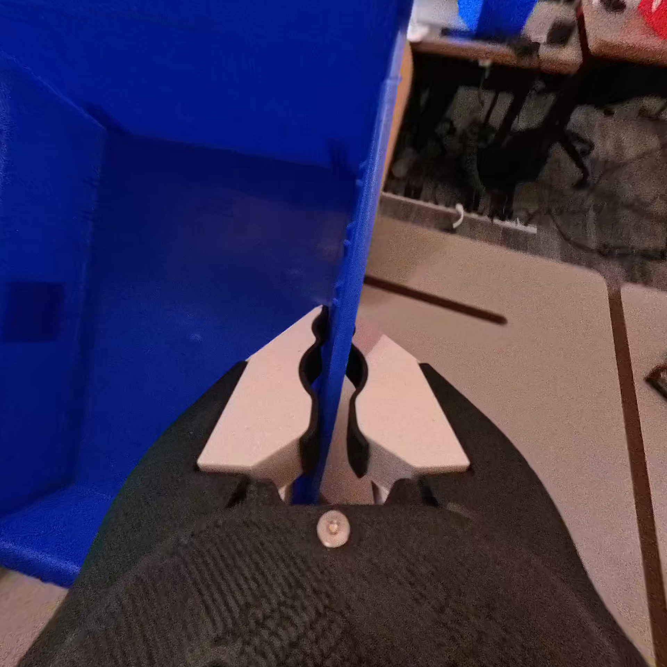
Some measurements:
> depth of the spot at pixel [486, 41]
About 109 cm
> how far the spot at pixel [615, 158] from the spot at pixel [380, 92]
About 296 cm
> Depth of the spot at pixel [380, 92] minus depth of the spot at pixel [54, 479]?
About -11 cm
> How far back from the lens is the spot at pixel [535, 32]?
About 113 cm
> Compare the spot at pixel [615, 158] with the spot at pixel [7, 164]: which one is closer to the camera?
The spot at pixel [7, 164]
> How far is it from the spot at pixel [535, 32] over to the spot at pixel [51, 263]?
About 180 cm
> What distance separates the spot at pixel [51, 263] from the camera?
About 20 cm
